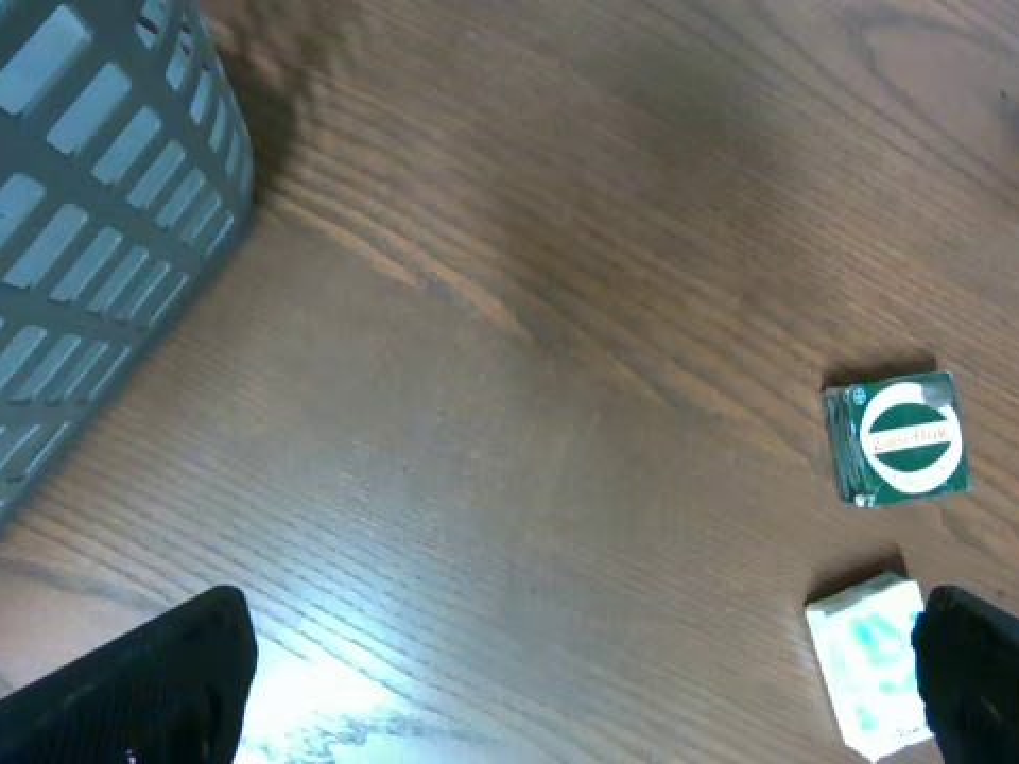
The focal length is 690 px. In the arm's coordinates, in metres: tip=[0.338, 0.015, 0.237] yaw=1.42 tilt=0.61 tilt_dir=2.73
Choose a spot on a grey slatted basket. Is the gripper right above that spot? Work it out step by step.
Grey slatted basket: at (75, 147)
Spot straight below the gripper: (486, 519)
Offset right in the picture ≈ -0.115 m
Offset up in the picture ≈ 0.103 m
Picture right, in the arm's axes = (cos(yaw), sin(yaw)) = (cos(1.42), sin(1.42)) = (0.150, 0.989)
Picture up, in the arm's axes = (-sin(yaw), cos(yaw)) = (-0.989, 0.150)
Move = offset right * picture right + offset up * picture up = -0.115 * (0.150, 0.989) + 0.103 * (-0.989, 0.150) = (-0.119, -0.098) m
New position = tip + move = (0.338, 0.015) + (-0.119, -0.098) = (0.219, -0.083) m
Length of the move = sqrt((-0.119)^2 + (-0.098)^2) = 0.154 m
Lined up (within 0.02 m)? 0.154 >= 0.02, so no
